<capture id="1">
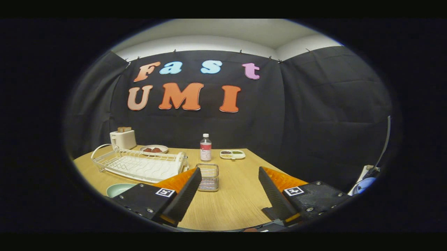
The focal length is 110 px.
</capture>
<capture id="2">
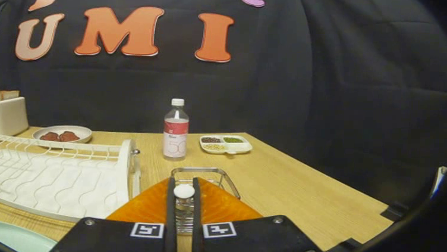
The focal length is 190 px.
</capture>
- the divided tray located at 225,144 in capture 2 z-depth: 610 mm
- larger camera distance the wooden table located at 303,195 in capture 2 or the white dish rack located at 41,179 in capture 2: the wooden table
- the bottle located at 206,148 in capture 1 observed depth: 577 mm
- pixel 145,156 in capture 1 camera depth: 520 mm
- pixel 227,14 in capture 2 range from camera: 721 mm
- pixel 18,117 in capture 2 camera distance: 371 mm
